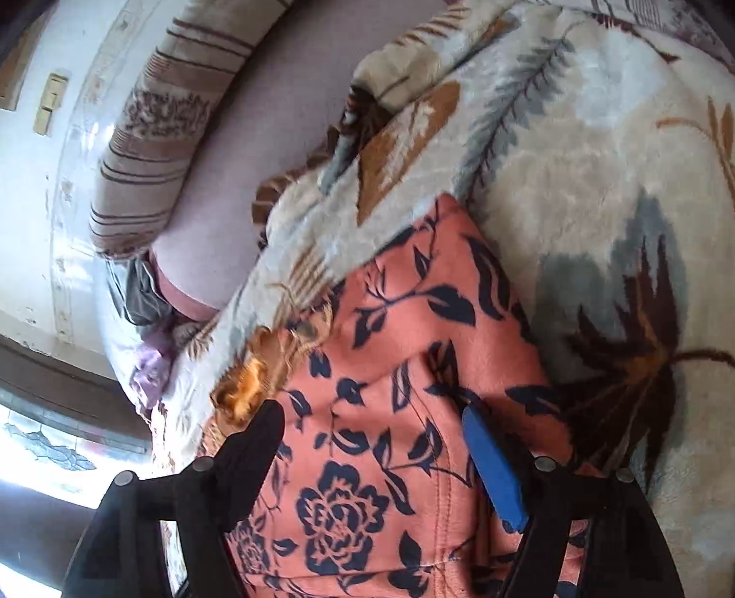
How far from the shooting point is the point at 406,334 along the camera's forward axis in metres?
0.147

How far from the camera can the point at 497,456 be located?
0.245ft

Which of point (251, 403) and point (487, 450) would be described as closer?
point (487, 450)

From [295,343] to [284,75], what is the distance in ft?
1.068

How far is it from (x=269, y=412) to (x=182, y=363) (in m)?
0.570

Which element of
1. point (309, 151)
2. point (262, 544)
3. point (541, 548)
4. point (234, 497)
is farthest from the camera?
point (309, 151)

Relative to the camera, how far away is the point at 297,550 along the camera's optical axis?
0.139 m

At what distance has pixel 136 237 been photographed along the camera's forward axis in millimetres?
363

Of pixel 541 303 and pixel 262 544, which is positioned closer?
pixel 541 303

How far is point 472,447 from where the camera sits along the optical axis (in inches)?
3.61

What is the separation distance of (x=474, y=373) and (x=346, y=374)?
81mm

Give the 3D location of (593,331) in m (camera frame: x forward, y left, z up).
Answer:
(0.096, -0.091, -0.011)

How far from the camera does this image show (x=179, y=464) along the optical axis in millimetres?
428

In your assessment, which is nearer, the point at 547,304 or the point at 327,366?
the point at 547,304

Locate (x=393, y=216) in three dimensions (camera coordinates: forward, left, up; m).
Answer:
(0.223, -0.019, 0.063)

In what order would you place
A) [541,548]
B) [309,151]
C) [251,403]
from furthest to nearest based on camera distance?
[309,151] > [251,403] > [541,548]

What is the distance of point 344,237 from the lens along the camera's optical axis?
0.261 m

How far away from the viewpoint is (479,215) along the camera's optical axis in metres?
0.159

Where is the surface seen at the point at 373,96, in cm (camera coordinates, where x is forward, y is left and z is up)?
(25.6, -0.5, 20.7)

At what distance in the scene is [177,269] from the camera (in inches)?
18.35

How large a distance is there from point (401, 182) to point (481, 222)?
0.320 feet

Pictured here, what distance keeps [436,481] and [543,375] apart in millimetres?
62

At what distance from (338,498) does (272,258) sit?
0.294 m
